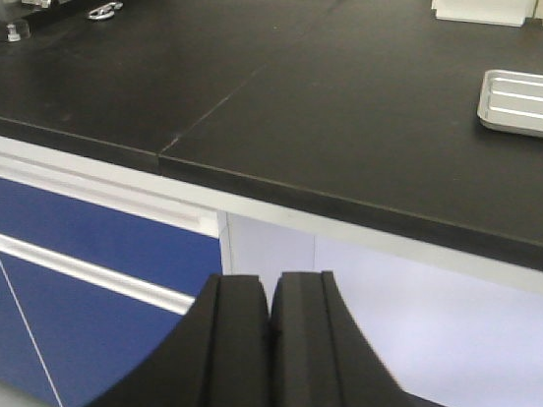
The spot at 371,190 has a depth from the camera of 0.414 metres.
Between the spot at 78,296 and the silver tray at 541,106, the distance is 0.654 metres.
The silver tray at 541,106 lies at roughly 0.524 metres from the camera.
